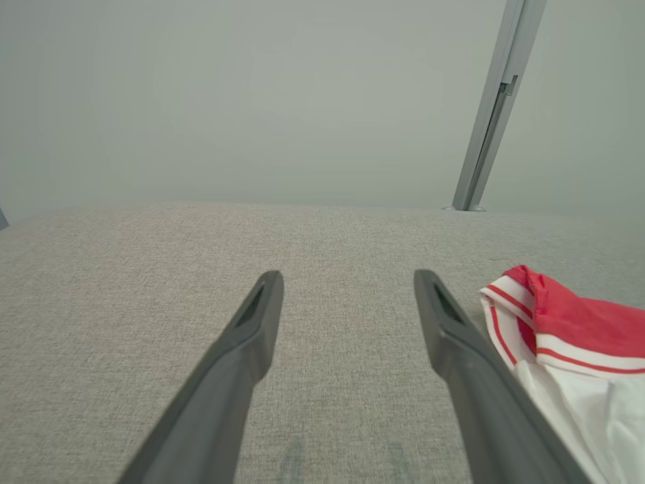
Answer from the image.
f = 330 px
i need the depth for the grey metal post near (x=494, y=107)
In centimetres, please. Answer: 61 centimetres.
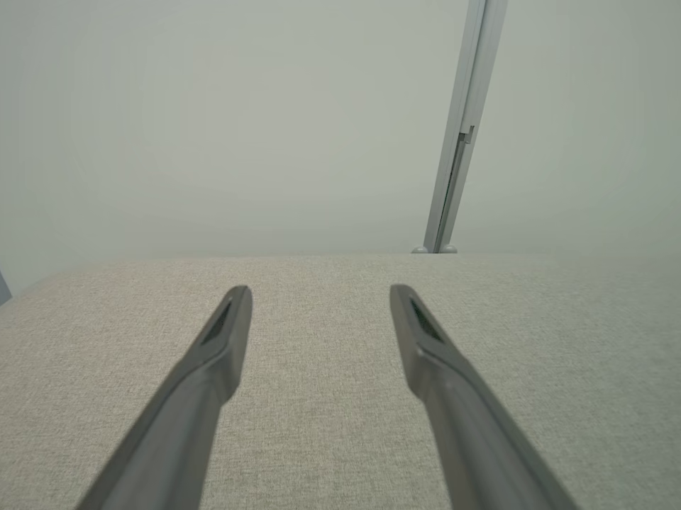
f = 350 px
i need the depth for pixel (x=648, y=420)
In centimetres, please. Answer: 25 centimetres.
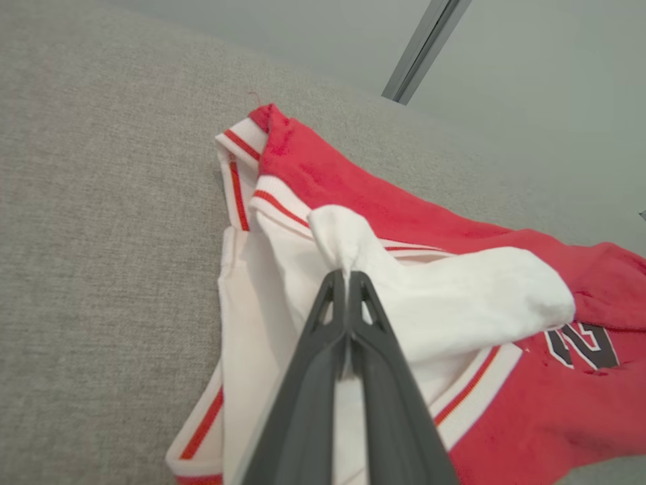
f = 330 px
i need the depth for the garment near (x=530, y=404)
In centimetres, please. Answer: 14 centimetres.
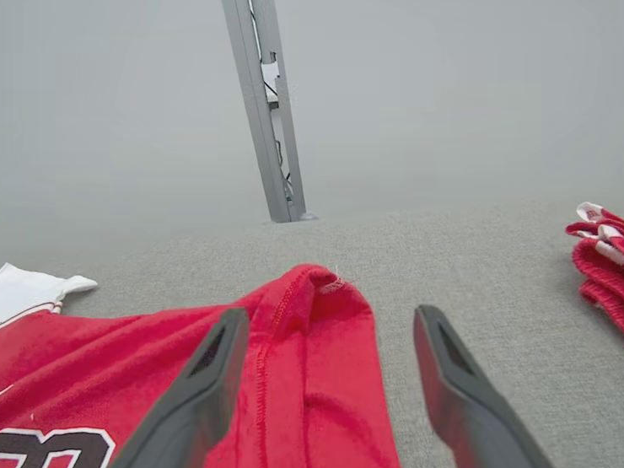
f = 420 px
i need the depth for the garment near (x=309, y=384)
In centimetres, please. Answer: 22 centimetres.
